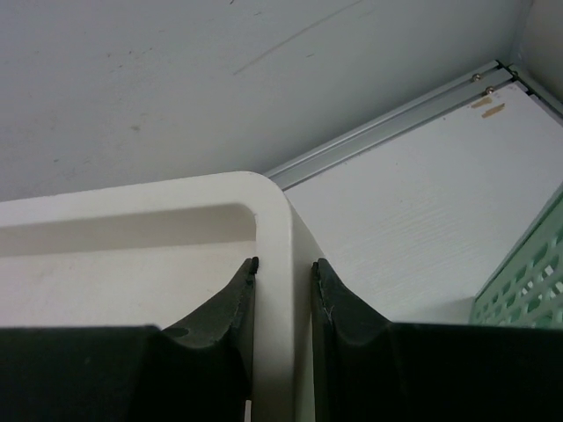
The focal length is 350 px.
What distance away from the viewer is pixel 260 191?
0.138 m

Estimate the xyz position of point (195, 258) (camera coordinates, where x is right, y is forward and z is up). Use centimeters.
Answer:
(-4.4, 17.1, -2.3)

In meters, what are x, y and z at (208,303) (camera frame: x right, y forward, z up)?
(-0.022, 0.096, -0.025)

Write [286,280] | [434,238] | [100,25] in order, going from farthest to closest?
[434,238], [100,25], [286,280]

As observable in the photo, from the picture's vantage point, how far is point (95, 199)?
0.162 meters

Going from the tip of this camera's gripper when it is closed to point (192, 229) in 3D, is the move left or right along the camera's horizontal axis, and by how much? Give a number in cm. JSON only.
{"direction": "left", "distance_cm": 4.2}

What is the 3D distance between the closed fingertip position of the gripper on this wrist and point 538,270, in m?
0.125

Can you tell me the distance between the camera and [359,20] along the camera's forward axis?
387mm

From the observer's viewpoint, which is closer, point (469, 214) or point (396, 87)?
point (469, 214)

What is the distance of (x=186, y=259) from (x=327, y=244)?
0.264 metres

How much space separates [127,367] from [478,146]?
0.465 m

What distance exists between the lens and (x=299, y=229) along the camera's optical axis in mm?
138

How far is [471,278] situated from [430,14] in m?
0.311

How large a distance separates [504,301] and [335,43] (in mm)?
323

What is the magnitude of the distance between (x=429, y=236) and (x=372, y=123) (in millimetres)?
191

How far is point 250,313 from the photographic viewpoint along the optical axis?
0.109 m

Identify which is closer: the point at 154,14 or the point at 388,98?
the point at 154,14

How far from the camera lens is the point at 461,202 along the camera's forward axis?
0.390m

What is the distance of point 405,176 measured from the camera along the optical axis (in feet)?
1.400

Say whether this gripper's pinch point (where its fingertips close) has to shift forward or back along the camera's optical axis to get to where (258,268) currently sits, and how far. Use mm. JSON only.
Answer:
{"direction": "back", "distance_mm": 22}

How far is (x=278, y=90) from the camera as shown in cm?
42.4

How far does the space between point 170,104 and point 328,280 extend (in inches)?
13.54

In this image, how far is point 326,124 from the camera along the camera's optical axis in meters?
0.490

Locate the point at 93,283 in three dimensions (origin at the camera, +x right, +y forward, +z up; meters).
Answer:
(-0.102, 0.182, -0.037)

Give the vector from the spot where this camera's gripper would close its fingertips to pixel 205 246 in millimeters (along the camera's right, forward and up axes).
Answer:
(-38, 23, 7)

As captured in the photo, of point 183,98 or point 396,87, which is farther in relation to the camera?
point 396,87

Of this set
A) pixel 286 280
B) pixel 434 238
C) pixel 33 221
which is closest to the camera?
pixel 286 280
